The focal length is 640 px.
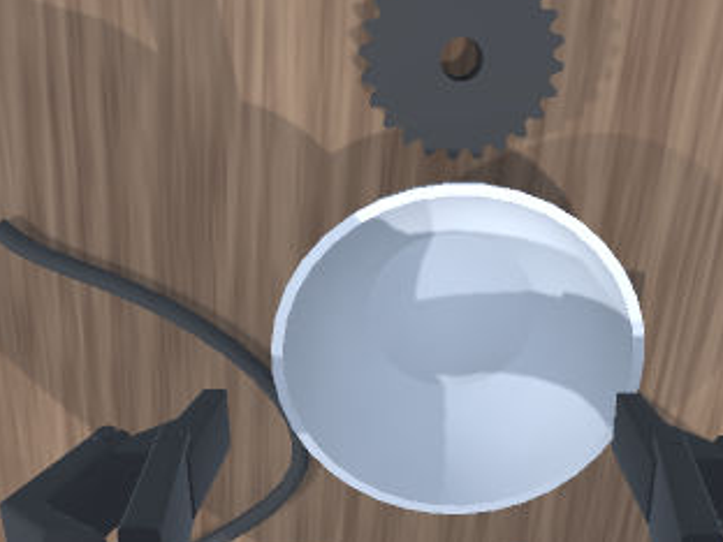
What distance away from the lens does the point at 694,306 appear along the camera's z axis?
196mm

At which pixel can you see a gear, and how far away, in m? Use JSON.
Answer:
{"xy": [462, 12], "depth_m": 0.155}

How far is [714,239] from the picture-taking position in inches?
7.37

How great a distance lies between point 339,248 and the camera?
177mm

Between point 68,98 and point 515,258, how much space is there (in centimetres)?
13.8

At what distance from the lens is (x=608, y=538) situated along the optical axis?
233 mm

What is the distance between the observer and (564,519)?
0.232m

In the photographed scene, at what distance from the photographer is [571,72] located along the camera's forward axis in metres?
0.172

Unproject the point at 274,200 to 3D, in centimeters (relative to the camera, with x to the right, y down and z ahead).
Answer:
(-2.6, -2.2, 19.4)

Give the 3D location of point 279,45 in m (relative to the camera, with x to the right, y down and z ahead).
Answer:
(-0.023, -0.063, 0.176)

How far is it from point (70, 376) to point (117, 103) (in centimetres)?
9.4

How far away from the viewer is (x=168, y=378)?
22.1 cm

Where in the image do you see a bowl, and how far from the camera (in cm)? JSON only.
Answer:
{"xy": [457, 348], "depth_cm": 20.4}

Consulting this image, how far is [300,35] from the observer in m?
0.175
